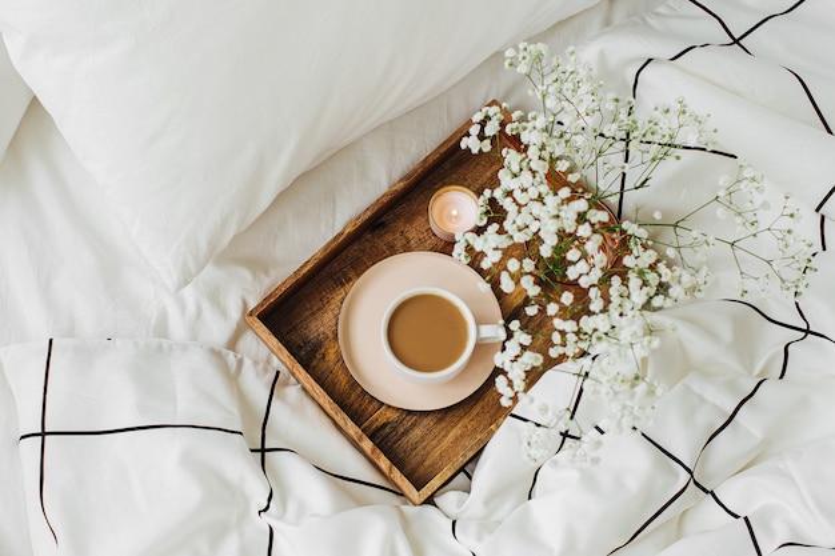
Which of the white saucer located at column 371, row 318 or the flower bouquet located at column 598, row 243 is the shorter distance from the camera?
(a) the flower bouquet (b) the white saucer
(a) the flower bouquet
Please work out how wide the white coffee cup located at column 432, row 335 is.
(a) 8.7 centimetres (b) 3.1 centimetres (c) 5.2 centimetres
(a) 8.7 centimetres
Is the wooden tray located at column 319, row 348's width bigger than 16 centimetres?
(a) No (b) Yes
(b) Yes
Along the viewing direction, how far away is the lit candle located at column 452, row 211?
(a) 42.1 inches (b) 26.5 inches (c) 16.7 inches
(a) 42.1 inches
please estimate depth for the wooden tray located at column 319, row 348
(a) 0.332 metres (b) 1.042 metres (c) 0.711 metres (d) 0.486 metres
(b) 1.042 metres
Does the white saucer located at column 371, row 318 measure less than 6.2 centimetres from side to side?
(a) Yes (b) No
(b) No
